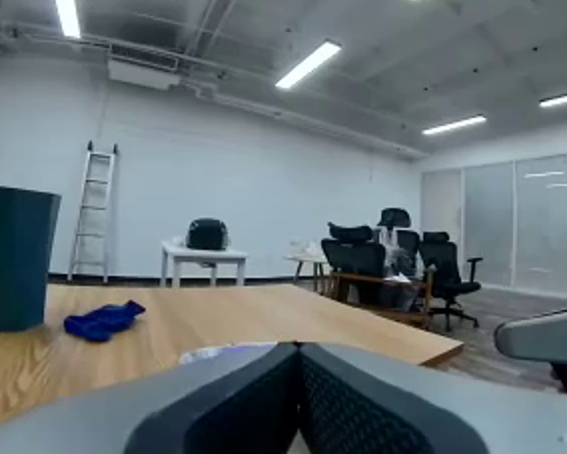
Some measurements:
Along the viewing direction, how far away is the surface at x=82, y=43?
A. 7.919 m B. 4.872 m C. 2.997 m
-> C
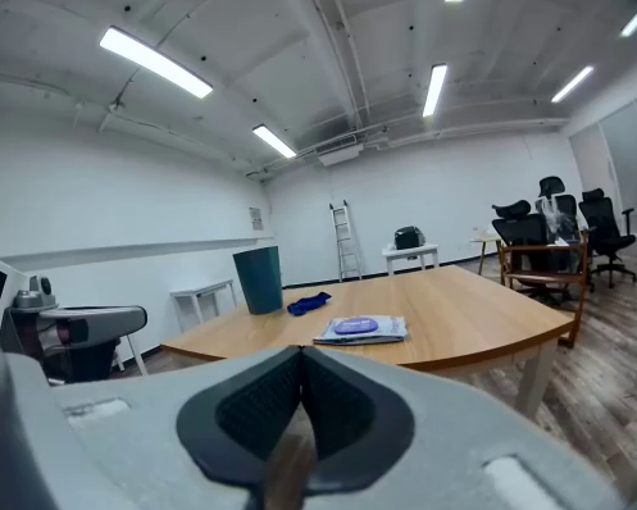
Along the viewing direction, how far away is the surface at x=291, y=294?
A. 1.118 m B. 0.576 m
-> A
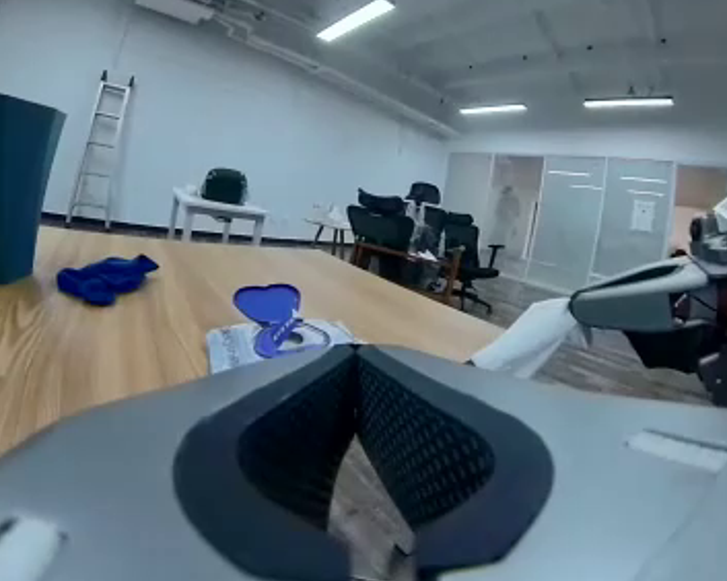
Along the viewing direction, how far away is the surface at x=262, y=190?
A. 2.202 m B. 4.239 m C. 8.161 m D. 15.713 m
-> B
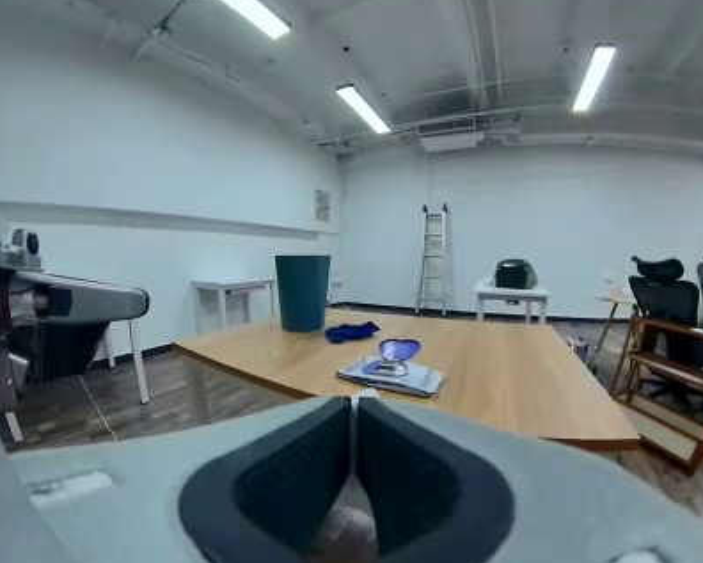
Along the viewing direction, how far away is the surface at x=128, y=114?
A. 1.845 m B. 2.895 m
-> A
